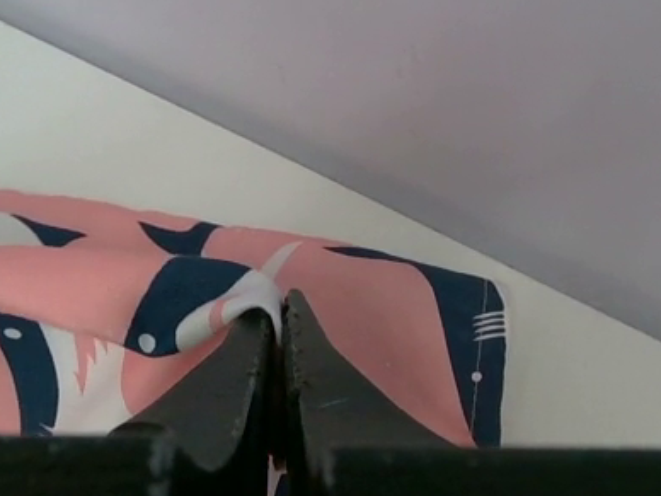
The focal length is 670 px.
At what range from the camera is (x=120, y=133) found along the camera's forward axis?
15.85 inches

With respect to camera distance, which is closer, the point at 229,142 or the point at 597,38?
the point at 597,38

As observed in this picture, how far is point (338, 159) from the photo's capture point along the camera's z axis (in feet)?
1.152

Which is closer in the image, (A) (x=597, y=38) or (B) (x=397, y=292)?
(A) (x=597, y=38)

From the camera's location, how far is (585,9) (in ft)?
0.747

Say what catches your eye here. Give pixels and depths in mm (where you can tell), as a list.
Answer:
- back wall (408, 51): 280 mm
- navy-edged hem (484, 333): 313 mm
- pink shorts (67, 316)

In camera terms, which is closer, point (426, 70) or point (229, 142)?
point (426, 70)

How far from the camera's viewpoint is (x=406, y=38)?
10.85 inches

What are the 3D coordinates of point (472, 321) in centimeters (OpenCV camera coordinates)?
(6.5, 3.4, 31.4)

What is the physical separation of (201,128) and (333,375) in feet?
1.057

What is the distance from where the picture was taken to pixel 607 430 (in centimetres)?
29.2

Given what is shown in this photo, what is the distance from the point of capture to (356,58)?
298 millimetres

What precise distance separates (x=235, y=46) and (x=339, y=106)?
0.065 meters

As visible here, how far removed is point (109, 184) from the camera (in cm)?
37.8

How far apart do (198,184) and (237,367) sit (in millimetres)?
278

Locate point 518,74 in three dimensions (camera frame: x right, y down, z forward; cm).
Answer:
(7.0, -6.6, 25.8)

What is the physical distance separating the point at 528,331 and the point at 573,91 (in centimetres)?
12.2

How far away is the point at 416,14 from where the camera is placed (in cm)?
26.5
